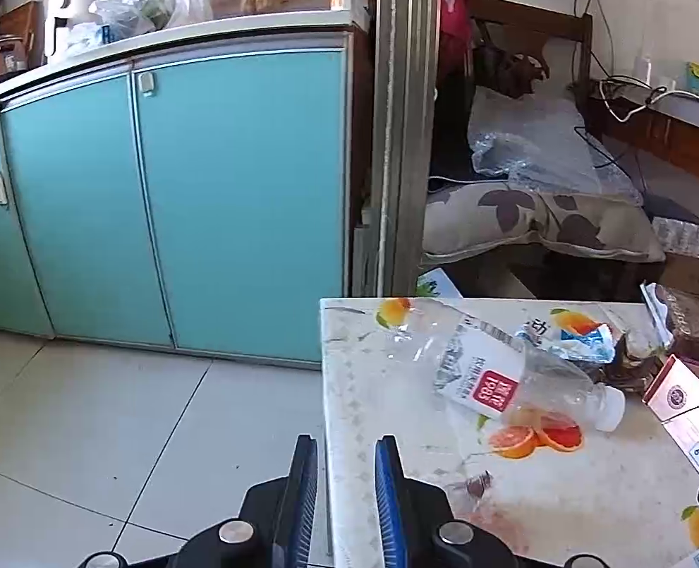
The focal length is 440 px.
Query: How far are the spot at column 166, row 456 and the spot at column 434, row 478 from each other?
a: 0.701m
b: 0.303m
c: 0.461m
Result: a: 0.701m
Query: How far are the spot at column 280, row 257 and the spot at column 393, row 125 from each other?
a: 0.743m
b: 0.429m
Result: b: 0.429m
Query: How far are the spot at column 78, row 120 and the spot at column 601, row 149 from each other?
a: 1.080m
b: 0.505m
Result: a: 1.080m
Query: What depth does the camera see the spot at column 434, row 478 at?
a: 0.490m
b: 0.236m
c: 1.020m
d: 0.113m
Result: b: 0.236m
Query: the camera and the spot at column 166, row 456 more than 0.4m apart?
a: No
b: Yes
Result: b: Yes
